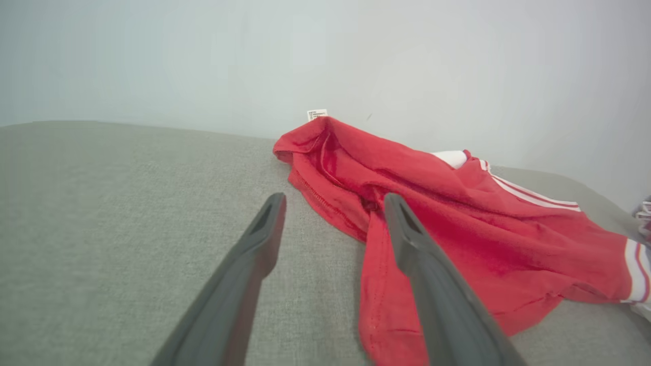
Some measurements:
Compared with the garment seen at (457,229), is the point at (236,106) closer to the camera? No.
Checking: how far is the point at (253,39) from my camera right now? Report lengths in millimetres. 446
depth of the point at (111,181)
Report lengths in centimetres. 22.5
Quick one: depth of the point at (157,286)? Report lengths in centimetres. 15.8
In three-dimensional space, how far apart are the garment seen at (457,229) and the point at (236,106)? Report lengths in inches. 18.4
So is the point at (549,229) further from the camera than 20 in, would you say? No.
